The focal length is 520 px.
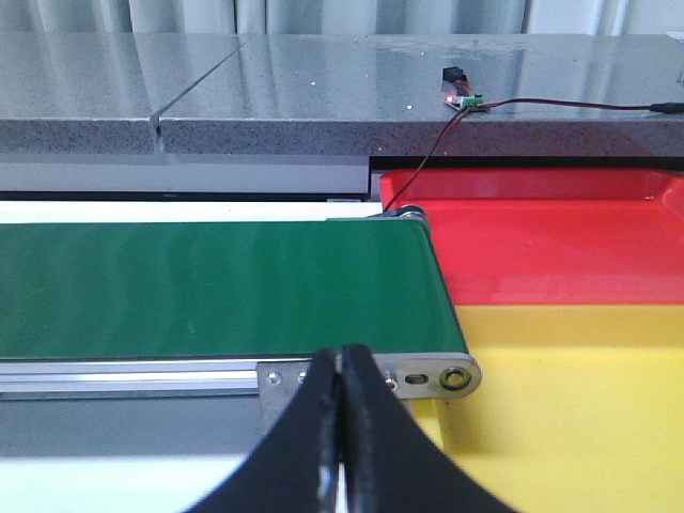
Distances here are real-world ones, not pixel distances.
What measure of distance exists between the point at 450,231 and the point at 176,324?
1.033 feet

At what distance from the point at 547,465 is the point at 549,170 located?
0.364m

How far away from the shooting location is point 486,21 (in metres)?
1.143

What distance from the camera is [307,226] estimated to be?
0.392m

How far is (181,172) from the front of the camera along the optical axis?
1.941ft

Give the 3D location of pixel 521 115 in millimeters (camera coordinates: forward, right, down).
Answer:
(546, 188, -132)

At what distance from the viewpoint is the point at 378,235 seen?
380 mm

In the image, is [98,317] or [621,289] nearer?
[98,317]

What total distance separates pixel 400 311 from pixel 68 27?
1198 mm

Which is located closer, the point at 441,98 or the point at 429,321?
the point at 429,321

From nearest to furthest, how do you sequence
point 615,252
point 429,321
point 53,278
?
point 429,321
point 53,278
point 615,252

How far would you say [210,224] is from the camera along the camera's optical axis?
0.395 meters

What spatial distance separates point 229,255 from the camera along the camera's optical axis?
358 mm

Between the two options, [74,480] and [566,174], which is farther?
[566,174]

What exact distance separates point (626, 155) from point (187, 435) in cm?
49.7

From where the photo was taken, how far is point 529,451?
299 mm

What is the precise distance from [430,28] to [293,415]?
1.193m

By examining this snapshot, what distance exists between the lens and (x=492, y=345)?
374mm

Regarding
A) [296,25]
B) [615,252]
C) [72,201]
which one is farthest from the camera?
[296,25]

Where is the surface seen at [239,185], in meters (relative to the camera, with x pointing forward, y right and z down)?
(0.600, -0.112, -0.067)

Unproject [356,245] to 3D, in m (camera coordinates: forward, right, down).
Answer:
(0.368, 0.013, 0.001)

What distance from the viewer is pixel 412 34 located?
3.797 ft

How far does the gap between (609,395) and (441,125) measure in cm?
30.5
